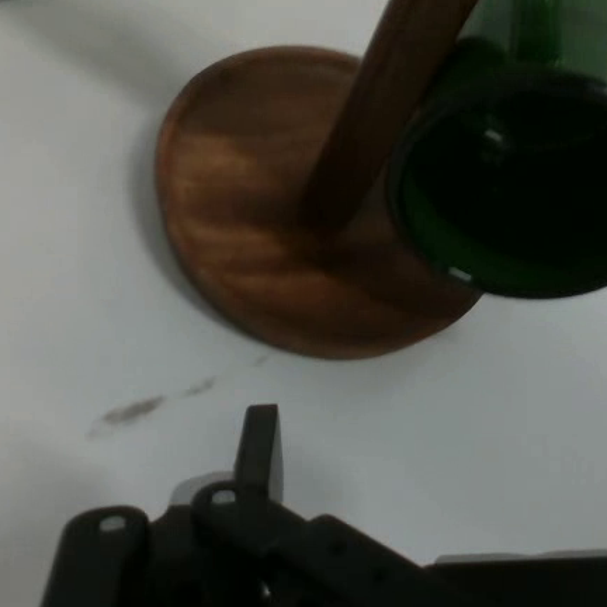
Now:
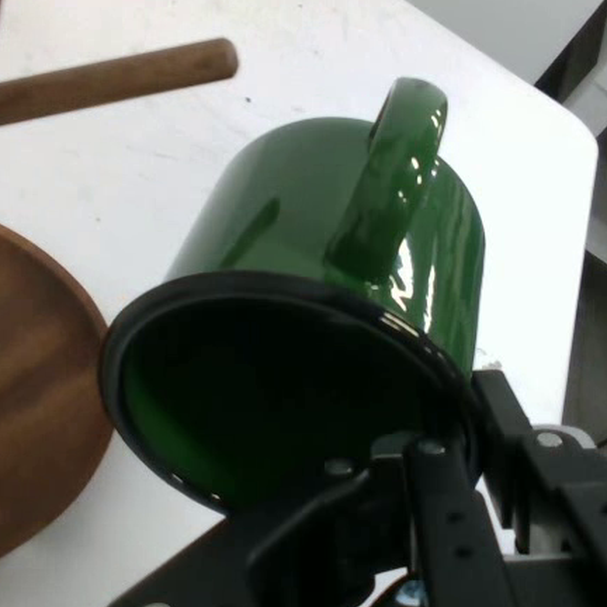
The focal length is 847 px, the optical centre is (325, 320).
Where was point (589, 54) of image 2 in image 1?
out of view
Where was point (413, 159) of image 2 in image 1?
out of view
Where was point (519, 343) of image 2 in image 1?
out of view
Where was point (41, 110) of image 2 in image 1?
out of view
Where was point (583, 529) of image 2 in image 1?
on the gripper
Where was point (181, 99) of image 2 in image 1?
out of view
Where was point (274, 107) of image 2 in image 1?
out of view
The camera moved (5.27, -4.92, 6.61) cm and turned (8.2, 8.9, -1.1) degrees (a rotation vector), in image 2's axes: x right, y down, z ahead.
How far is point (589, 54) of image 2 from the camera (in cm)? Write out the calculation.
In image 1: out of view, so can't triangulate
Depth by eye ≈ 126.4 cm
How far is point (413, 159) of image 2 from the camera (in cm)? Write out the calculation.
In image 1: out of view, so can't triangulate
Depth by eye ≈ 17.1 cm
